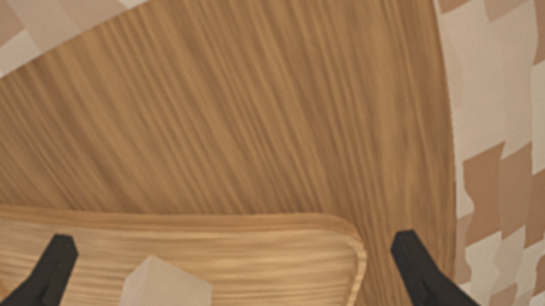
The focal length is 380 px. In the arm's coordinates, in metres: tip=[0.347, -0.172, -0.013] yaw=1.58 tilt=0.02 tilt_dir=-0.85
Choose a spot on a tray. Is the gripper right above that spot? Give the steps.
Tray: at (249, 279)
Going straight down, the gripper lands at: (235, 158)
Error right in the picture ≈ 0.007 m
Error up in the picture ≈ -0.081 m
Picture right, in the arm's axes = (cos(yaw), sin(yaw)) = (cos(1.58), sin(1.58)) = (-0.009, 1.000)
Picture up, in the arm's axes = (-sin(yaw), cos(yaw)) = (-1.000, -0.009)
Move = error right * picture right + error up * picture up = 0.007 * (-0.009, 1.000) + (-0.081) * (-1.000, -0.009) = (0.081, 0.008) m
New position = tip + move = (0.347, -0.172) + (0.081, 0.008) = (0.428, -0.164) m
Length of the move = sqrt(0.081^2 + 0.008^2) = 0.081 m
Lined up (within 0.02 m)? 0.081 >= 0.02, so no
